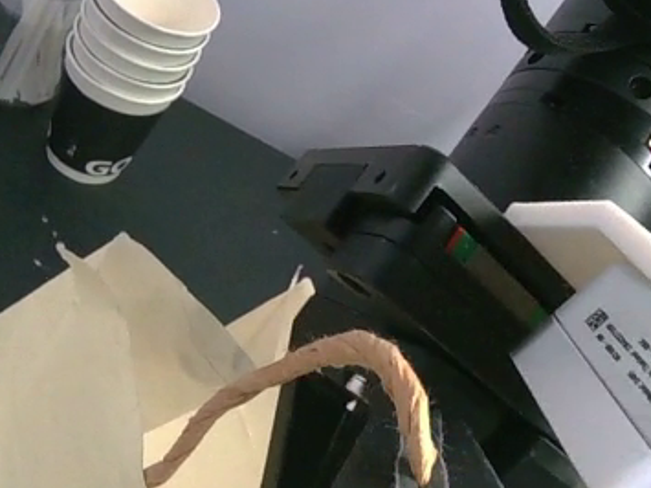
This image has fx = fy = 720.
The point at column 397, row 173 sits 131 mm from the camera.
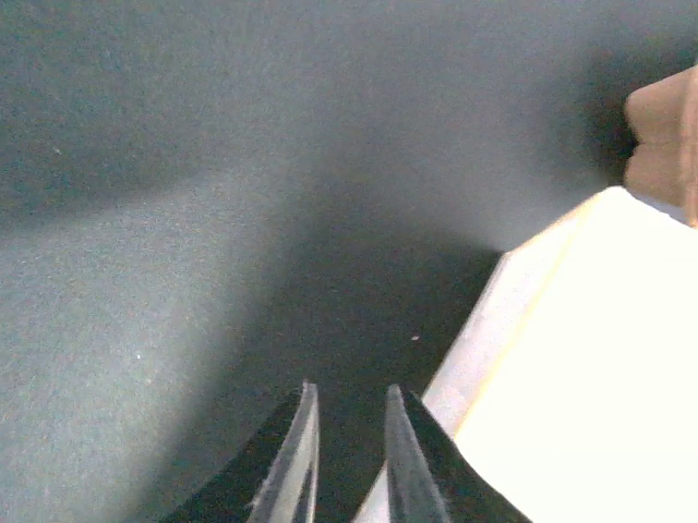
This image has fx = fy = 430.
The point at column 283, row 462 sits 65 mm from the camera.
